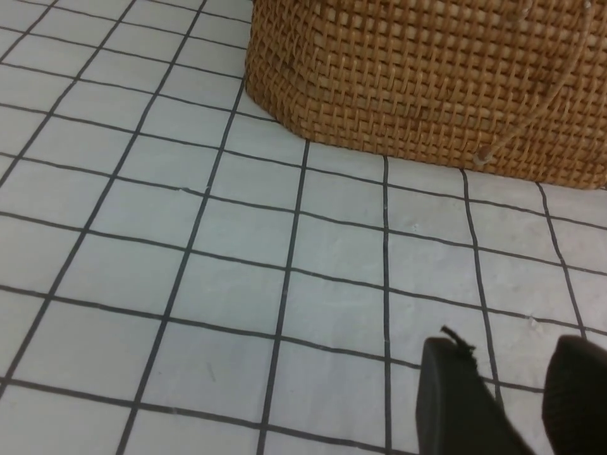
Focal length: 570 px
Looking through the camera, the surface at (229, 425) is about 21.1 centimetres away.
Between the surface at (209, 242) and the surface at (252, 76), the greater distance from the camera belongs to the surface at (252, 76).
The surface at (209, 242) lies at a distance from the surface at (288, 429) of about 9.9 centimetres.
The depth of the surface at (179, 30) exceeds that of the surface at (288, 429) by 19.3 centimetres.
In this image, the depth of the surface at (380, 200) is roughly 31.8 centimetres.
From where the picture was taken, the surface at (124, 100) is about 33.9 centimetres away.
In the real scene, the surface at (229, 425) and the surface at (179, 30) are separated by 29.8 centimetres, point to point.
